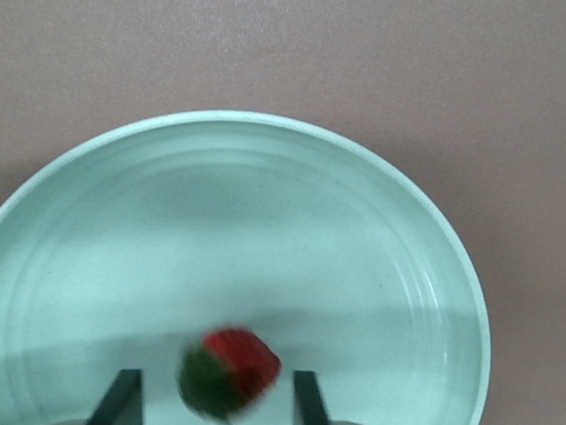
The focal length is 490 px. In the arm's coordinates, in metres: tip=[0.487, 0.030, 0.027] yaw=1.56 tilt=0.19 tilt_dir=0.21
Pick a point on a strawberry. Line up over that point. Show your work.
Strawberry: at (231, 369)
Where the gripper would land: (216, 383)
Offset right in the picture ≈ 0.005 m
Offset up in the picture ≈ 0.004 m
Picture right, in the arm's axes = (cos(yaw), sin(yaw)) = (cos(1.56), sin(1.56)) = (0.011, 1.000)
Picture up, in the arm's axes = (-sin(yaw), cos(yaw)) = (-1.000, 0.011)
Move = offset right × picture right + offset up × picture up = 0.005 × (0.011, 1.000) + 0.004 × (-1.000, 0.011) = (-0.004, 0.005) m
Goal = tip + move = (0.487, 0.030) + (-0.004, 0.005) = (0.483, 0.035) m
Length of the move = √((-0.004)² + 0.005²) = 0.006 m
Lined up before the move (within 0.02 m)? 0.006 < 0.02, so yes
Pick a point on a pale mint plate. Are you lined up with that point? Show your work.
Pale mint plate: at (183, 225)
Where the gripper would land: (216, 383)
Offset right in the picture ≈ -0.012 m
Offset up in the picture ≈ 0.051 m
Picture right, in the arm's axes = (cos(yaw), sin(yaw)) = (cos(1.56), sin(1.56)) = (0.011, 1.000)
Picture up, in the arm's axes = (-sin(yaw), cos(yaw)) = (-1.000, 0.011)
Move = offset right × picture right + offset up × picture up = -0.012 × (0.011, 1.000) + 0.051 × (-1.000, 0.011) = (-0.051, -0.011) m
Goal = tip + move = (0.487, 0.030) + (-0.051, -0.011) = (0.436, 0.019) m
Length of the move = √((-0.051)² + (-0.011)²) = 0.052 m
Lined up (within 0.02 m)? 0.052 ≥ 0.02, so no
